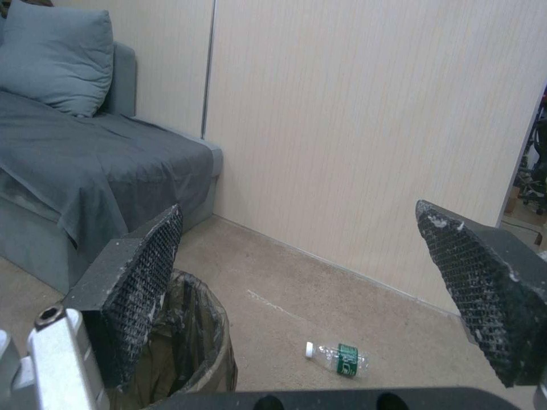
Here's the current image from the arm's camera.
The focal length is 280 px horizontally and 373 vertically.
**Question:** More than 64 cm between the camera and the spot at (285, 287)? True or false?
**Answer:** true

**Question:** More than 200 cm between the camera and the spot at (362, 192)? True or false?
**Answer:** false

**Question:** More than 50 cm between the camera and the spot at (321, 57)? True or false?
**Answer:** true

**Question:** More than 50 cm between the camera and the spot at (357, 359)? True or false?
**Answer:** true

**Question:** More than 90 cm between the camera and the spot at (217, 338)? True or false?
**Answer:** false

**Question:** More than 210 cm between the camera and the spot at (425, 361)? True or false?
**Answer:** false

